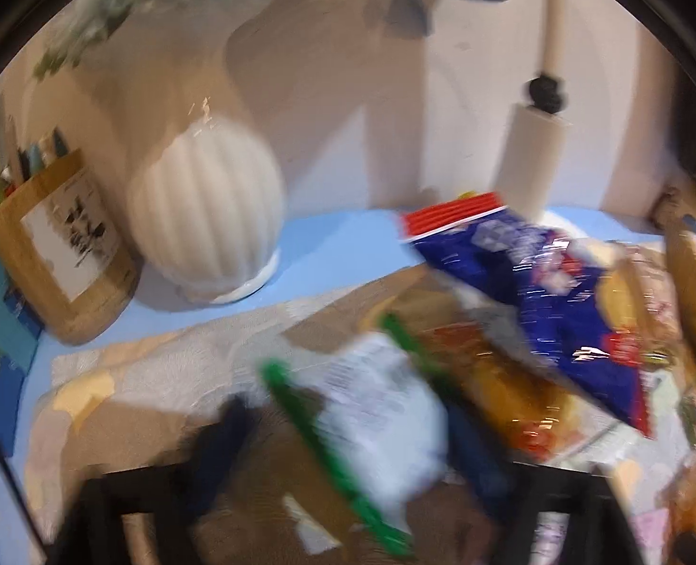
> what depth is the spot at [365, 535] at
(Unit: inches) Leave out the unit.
2.9
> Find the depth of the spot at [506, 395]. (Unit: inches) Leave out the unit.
3.5
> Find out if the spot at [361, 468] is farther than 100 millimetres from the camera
no
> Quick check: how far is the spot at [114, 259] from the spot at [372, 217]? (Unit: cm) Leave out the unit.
20.1
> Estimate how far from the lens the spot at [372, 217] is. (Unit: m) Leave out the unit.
0.237
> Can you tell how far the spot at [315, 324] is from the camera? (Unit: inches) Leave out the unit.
5.9
